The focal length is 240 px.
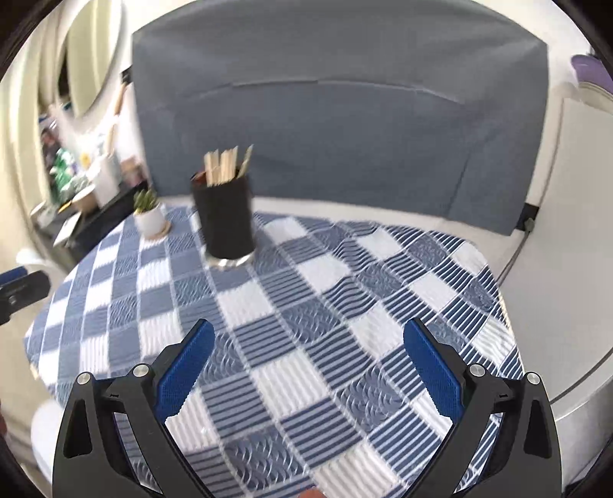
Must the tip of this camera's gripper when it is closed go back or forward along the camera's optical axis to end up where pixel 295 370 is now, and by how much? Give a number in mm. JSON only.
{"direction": "forward", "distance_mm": 142}

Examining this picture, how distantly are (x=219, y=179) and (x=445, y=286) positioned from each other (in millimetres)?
459

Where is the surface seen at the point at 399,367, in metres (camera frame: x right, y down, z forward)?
(0.123, 0.149, 0.268)

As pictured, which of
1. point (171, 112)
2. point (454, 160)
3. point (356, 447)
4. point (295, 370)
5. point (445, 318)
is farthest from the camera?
point (171, 112)

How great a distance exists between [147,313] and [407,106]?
64.0 cm

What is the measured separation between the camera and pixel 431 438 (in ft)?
0.605

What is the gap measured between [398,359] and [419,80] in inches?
20.59

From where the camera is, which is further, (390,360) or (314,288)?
(314,288)

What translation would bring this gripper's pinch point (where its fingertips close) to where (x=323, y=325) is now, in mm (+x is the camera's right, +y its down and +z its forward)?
(24, 64, 196)

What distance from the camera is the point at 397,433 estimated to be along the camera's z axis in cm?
19.9

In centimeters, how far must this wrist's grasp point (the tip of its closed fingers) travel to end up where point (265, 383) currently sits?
18.2

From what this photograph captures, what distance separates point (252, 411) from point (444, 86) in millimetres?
657

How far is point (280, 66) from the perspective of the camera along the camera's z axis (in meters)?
0.392

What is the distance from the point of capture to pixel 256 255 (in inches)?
17.50

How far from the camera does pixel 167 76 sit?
1.387ft

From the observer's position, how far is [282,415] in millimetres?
224

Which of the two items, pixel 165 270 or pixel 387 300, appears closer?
pixel 387 300

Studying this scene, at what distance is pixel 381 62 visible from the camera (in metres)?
0.346

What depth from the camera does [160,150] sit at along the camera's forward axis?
0.578 meters

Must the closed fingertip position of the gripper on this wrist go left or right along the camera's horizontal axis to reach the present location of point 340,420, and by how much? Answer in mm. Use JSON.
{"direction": "right", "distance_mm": 38}

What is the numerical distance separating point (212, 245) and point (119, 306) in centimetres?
22.3

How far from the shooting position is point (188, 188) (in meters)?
0.648

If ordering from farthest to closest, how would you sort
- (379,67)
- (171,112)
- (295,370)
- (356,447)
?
1. (171,112)
2. (379,67)
3. (295,370)
4. (356,447)

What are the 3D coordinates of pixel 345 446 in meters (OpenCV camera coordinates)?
(0.043, 0.209, 0.193)

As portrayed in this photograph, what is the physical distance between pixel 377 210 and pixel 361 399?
1.494 ft

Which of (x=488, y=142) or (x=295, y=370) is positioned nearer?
(x=295, y=370)

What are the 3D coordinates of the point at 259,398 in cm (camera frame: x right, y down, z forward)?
(-5.6, 17.1, 23.9)
